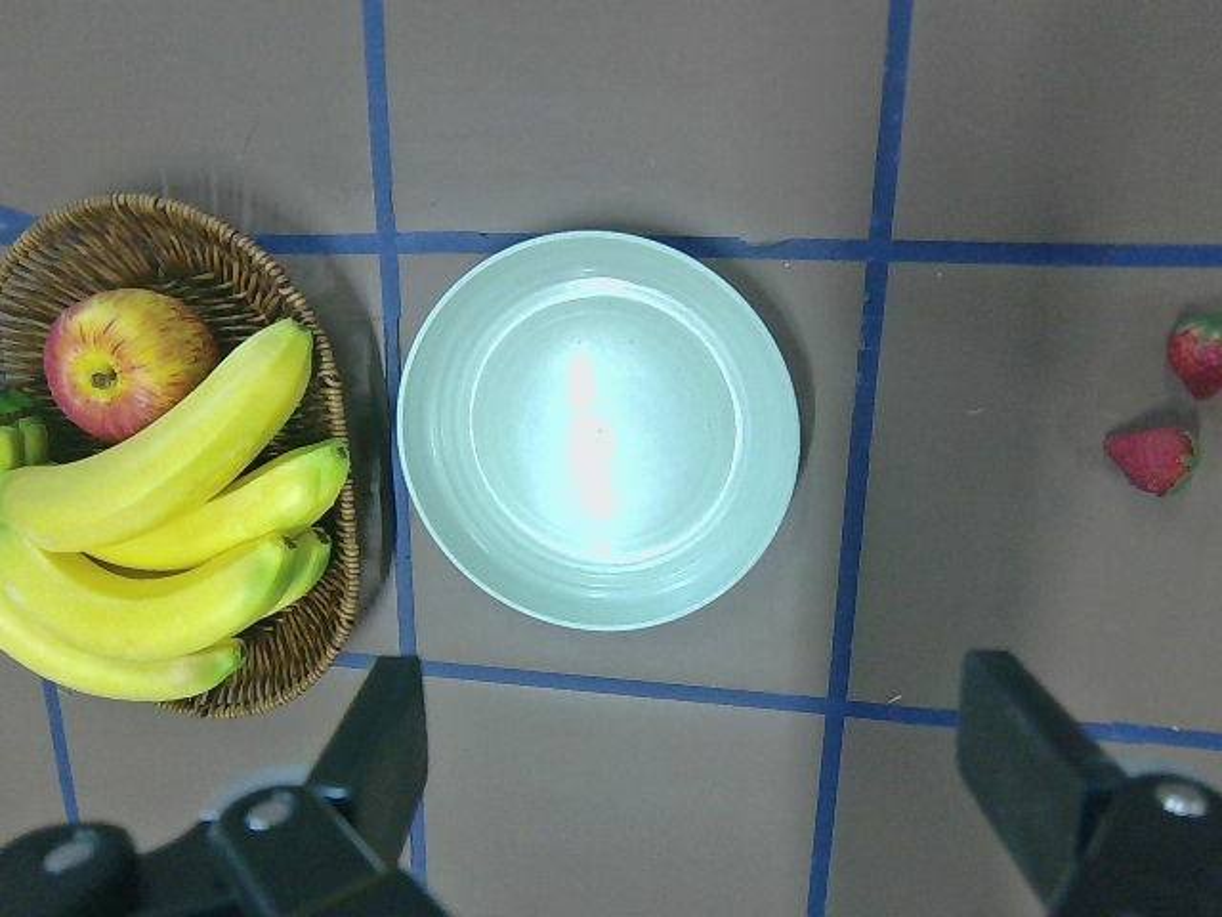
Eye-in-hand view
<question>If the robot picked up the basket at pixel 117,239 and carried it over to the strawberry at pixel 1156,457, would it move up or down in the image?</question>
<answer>Down.</answer>
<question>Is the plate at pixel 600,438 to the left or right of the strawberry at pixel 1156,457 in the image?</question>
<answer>Left.</answer>
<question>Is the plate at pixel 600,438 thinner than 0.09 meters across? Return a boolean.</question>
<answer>False</answer>
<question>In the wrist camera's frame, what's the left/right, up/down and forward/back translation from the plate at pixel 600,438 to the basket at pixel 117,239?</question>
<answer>0.240 meters to the left, 0.099 meters up, 0.006 meters back.</answer>
